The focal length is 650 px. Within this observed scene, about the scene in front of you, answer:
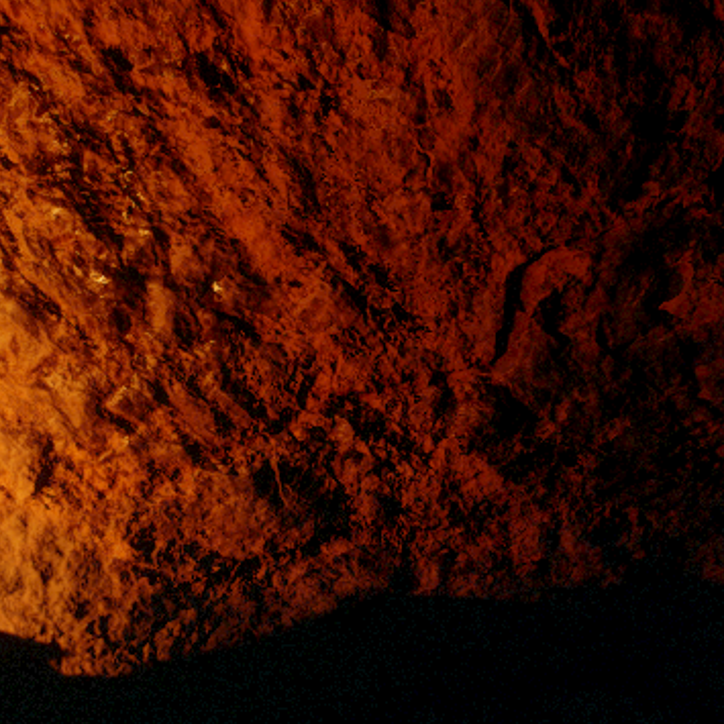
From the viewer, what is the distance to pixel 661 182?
4.84ft

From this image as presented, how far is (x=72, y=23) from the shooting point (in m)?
1.46

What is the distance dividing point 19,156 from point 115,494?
1.08 m

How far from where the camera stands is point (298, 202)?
162 cm

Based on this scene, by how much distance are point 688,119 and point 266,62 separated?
93 centimetres

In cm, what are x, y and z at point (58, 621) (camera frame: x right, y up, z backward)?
(-101, -86, -223)

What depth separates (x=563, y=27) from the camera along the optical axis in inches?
49.4

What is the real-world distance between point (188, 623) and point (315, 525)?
22.2 inches

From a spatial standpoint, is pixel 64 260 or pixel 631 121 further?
pixel 64 260

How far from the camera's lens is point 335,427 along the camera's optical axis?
2087mm

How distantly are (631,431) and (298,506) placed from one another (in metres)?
1.10

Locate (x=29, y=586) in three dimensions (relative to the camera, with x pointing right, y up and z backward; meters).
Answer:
(-1.10, -0.74, -2.22)

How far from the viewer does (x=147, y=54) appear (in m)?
1.48

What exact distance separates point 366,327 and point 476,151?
616 millimetres

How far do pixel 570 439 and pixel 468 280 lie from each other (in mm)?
674

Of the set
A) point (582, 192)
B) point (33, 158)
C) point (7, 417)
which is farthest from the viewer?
point (7, 417)

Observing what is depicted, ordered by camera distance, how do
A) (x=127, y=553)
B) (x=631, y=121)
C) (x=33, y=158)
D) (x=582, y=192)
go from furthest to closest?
(x=127, y=553), (x=33, y=158), (x=582, y=192), (x=631, y=121)

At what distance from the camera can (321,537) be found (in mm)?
2288

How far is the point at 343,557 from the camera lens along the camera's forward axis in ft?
7.66

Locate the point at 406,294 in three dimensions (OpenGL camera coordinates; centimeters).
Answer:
(12, 19, -178)

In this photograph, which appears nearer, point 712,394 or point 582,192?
point 582,192

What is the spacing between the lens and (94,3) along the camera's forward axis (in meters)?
1.43

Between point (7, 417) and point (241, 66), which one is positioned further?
point (7, 417)
